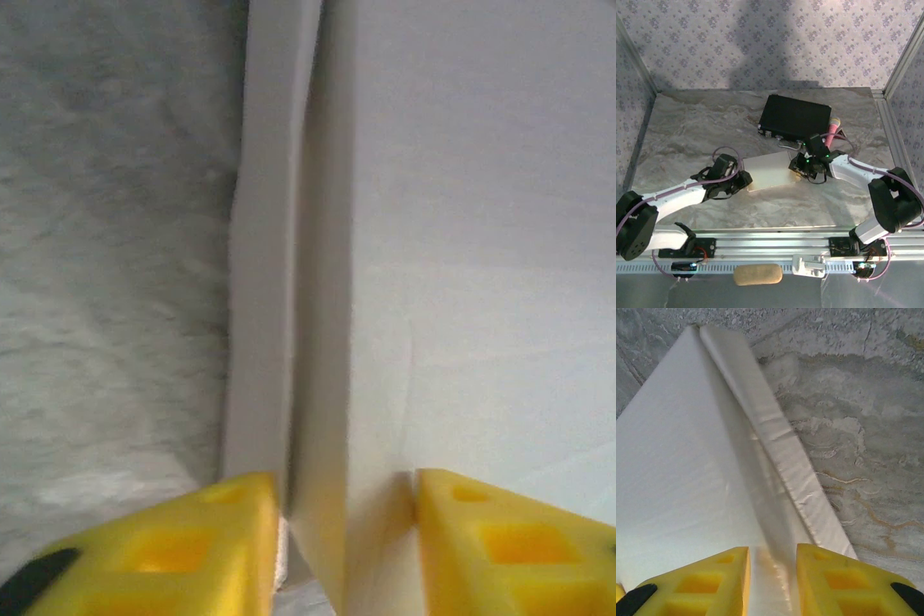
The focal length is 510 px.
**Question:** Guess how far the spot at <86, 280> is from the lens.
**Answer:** 99 mm

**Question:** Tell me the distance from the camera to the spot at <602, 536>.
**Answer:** 63 mm

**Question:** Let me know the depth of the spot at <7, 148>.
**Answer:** 88 mm

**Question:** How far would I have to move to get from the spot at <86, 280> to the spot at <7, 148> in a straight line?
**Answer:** 26 mm

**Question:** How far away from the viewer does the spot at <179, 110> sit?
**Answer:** 102 mm

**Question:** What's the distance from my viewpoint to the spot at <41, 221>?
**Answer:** 93 mm

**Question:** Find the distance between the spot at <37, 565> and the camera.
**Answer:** 63 mm

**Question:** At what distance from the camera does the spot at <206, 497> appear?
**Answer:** 80 mm

